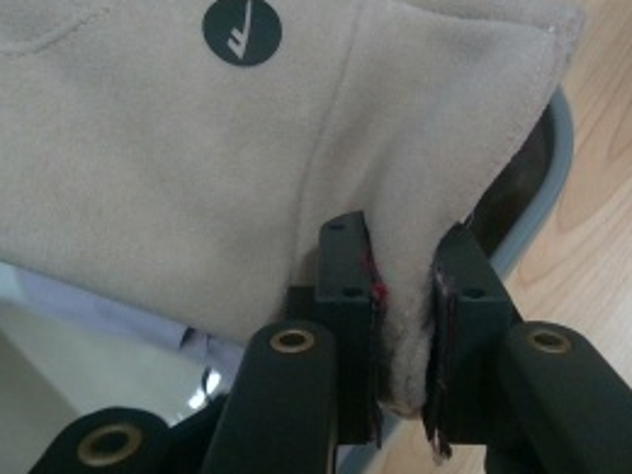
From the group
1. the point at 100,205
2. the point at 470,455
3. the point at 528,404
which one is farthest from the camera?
the point at 470,455

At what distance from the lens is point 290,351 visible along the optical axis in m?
0.069

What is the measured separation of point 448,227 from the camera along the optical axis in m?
0.098

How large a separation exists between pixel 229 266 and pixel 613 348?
0.503 feet

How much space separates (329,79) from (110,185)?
57 millimetres

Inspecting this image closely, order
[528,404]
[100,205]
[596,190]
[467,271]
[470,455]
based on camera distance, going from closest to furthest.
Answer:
[528,404] → [467,271] → [100,205] → [470,455] → [596,190]

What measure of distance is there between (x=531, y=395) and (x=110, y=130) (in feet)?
0.352

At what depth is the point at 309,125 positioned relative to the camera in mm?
125

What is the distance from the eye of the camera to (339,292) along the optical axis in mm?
80

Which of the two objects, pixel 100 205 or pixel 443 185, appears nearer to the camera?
pixel 443 185

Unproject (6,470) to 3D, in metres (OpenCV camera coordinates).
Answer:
(-0.095, 0.072, 0.164)

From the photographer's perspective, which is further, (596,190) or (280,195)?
(596,190)

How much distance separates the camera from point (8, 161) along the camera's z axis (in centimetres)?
12.0

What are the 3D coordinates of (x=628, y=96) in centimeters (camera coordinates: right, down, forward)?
(13.7, -6.2, 22.4)

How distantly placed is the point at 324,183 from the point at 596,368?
2.80 inches

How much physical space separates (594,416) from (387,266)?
0.142 feet

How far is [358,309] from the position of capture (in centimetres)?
7.8

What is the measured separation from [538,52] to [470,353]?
0.071 meters

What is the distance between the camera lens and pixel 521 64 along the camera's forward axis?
0.109m

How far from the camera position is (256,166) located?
124 mm

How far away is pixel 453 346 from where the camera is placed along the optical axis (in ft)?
0.253

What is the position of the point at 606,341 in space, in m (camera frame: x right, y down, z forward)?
(0.109, 0.039, 0.192)

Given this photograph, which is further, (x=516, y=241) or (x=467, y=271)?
(x=516, y=241)
